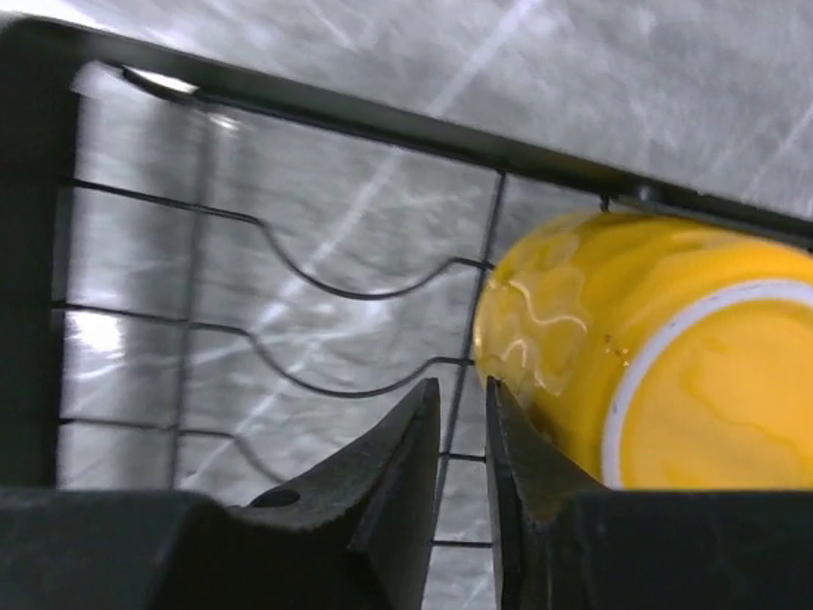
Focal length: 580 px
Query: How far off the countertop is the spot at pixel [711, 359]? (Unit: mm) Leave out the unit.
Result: 109
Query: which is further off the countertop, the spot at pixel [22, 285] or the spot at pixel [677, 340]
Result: spot at pixel [677, 340]
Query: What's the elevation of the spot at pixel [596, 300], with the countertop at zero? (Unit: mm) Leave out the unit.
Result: 92
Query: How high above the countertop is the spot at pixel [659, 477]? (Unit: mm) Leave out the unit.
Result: 109
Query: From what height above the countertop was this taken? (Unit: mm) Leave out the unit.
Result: 212
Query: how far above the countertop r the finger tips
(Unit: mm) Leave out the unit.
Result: 73
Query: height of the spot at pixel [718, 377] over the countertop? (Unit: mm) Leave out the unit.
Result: 109
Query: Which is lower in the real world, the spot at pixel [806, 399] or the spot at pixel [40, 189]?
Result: spot at pixel [40, 189]
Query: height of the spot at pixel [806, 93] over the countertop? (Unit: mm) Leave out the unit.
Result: 0
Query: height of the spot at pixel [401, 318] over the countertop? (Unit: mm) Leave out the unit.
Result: 0
